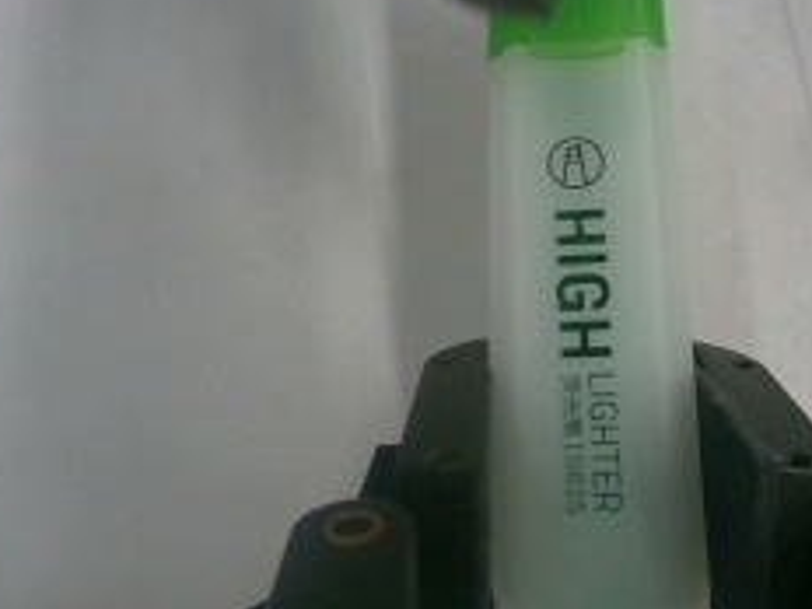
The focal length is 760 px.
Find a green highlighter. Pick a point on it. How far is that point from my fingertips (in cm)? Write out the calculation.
Where the fingertips would meet: at (580, 407), depth ≈ 11.2 cm
Green highlighter: at (589, 400), depth ≈ 7.6 cm
Forward = object depth − fingertip depth = 7.6 − 11.2 = -3.6 cm
Right of the fingertips ≈ -0.2 cm
Down from the fingertips ≈ -0.3 cm
Straight-line distance = √(forward² + right² + down²) = √((-3.6)² + (-0.2)² + (-0.3)²) = 3.6 cm
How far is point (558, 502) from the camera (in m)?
0.07
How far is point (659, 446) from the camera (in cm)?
7.5
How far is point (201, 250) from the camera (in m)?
0.14
